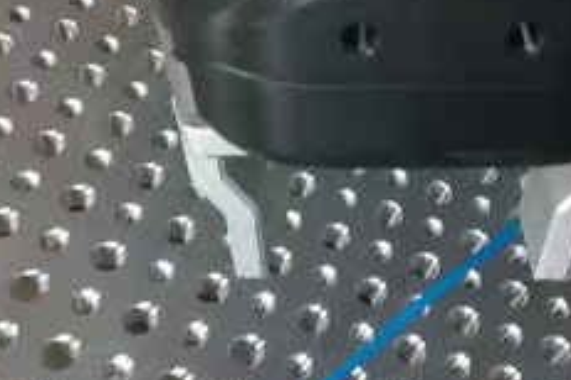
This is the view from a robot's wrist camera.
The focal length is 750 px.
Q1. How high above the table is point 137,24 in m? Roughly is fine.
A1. 0.00m

